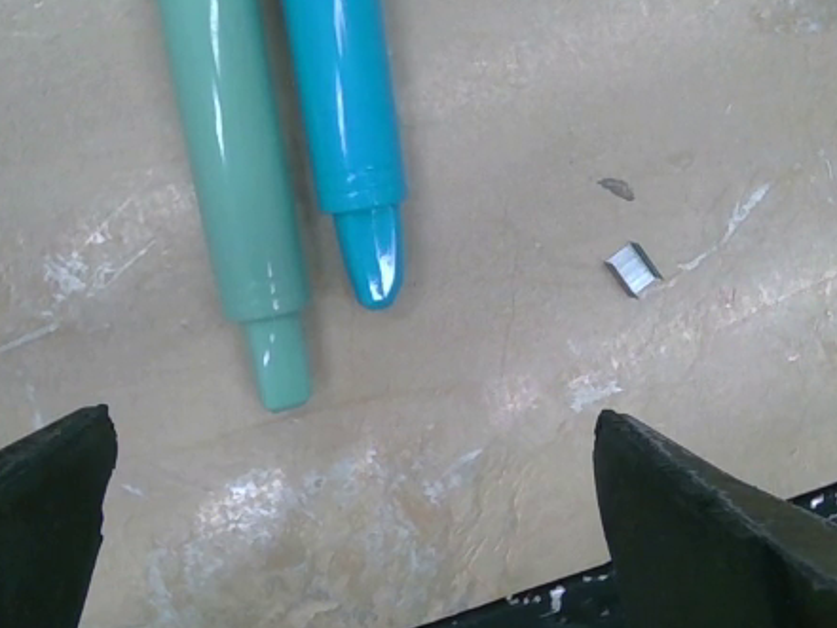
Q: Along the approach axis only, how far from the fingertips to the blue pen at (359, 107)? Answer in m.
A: Approximately 0.143 m.
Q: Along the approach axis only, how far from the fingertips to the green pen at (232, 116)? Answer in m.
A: Approximately 0.139 m.
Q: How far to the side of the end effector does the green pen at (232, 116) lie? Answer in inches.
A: Looks like 1.8 in left.
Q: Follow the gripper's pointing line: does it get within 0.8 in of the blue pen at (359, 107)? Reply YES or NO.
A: NO.
